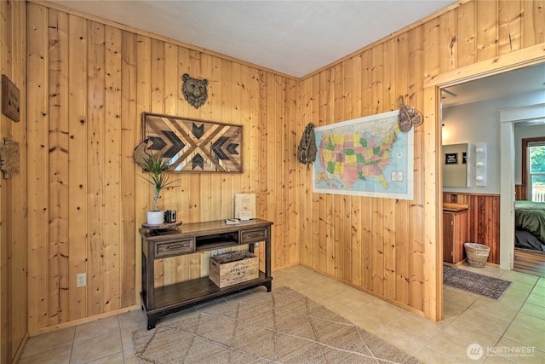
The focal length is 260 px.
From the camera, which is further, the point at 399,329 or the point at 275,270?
the point at 275,270

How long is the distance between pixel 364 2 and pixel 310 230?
2.74m

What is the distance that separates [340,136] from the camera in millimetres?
3256

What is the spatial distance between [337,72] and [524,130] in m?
5.83

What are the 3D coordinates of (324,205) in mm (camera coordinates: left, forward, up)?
(-705, 3529, -326)

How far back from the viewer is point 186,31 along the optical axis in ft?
8.61

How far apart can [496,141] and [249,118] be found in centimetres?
386

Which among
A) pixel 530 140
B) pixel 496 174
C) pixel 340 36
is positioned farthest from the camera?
pixel 530 140

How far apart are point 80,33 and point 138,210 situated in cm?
171

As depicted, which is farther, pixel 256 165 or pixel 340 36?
pixel 256 165

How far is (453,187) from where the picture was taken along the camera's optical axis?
4.50 m

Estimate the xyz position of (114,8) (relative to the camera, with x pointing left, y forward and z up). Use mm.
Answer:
(1393, 2273, 1532)

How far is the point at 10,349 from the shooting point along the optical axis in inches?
69.4

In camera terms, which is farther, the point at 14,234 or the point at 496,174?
the point at 496,174

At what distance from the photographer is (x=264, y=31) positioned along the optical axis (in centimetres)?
263

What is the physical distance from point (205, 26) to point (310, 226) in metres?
2.77

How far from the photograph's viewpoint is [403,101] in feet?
8.61

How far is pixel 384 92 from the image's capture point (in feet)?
9.15

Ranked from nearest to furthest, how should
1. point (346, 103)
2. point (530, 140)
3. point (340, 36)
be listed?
point (340, 36) < point (346, 103) < point (530, 140)

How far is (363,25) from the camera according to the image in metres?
2.52

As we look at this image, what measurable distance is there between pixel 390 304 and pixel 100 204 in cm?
308

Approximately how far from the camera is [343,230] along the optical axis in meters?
3.27

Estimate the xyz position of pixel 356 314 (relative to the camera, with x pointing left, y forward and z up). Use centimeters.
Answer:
(-82, 251, -128)
